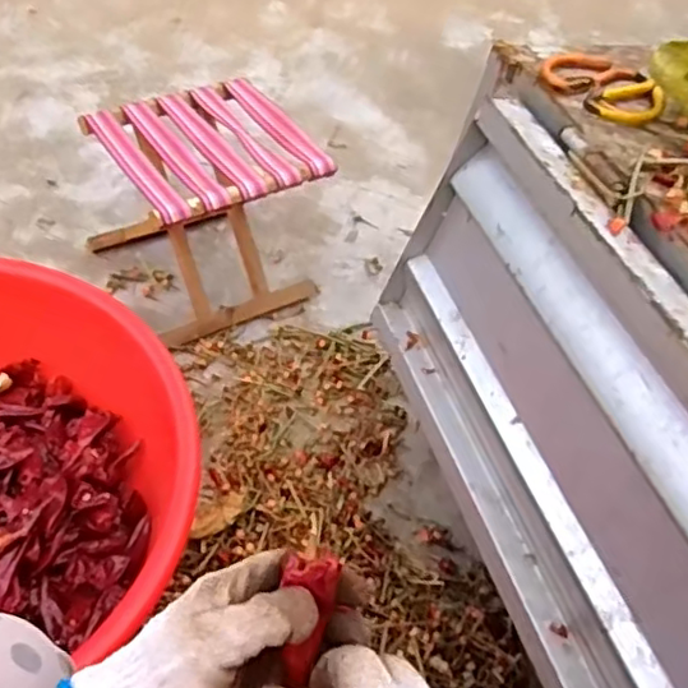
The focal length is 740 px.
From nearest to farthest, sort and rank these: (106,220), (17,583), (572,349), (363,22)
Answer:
(572,349) < (17,583) < (106,220) < (363,22)

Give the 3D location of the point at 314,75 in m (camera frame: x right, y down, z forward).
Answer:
(-0.074, -0.610, 1.684)

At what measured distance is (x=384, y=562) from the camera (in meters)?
0.927

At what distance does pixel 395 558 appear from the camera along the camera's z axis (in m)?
0.957

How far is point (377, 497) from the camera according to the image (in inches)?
40.02

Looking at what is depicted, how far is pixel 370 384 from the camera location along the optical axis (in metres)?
1.129

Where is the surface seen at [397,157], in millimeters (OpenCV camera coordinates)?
(99, -373, 1504)

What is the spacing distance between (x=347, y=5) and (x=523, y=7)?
18.52 inches

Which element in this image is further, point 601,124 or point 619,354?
point 601,124

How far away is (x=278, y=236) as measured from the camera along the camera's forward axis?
1.296 metres

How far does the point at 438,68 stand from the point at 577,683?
1427 millimetres

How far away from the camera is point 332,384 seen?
1.113 m

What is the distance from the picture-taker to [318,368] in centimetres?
112.7

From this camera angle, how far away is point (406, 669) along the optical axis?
0.355 meters

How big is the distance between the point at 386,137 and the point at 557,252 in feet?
3.197

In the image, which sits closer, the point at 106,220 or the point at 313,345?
the point at 313,345

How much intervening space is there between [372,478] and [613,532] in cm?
46.3

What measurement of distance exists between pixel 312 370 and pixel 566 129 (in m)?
0.563

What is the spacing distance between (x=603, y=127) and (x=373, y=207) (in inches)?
30.42

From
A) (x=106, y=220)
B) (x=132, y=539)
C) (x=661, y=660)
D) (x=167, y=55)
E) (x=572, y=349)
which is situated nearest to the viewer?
(x=661, y=660)

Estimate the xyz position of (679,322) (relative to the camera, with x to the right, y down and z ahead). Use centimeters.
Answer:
(22.2, -1.5, 53.8)

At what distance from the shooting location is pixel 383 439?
107.4 centimetres

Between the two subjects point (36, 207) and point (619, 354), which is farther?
point (36, 207)
